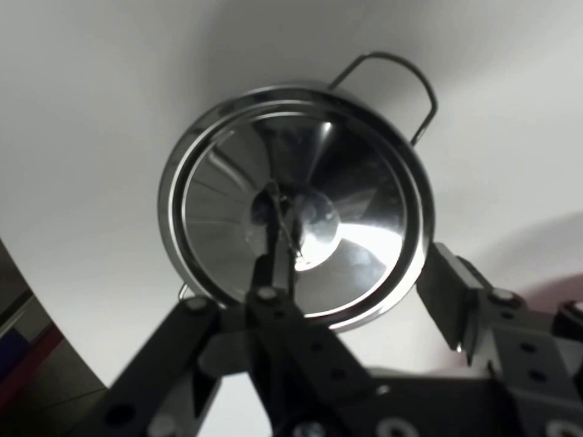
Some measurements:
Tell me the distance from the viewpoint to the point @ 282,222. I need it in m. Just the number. 0.152
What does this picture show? A round, shiny metal pot with a lid and a wire side handle sits on a white surface, with dark gripper parts reaching in from the bottom.
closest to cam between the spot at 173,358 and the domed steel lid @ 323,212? spot at 173,358
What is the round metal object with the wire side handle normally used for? Cooking food
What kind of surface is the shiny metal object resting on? It is resting on a plain white surface.
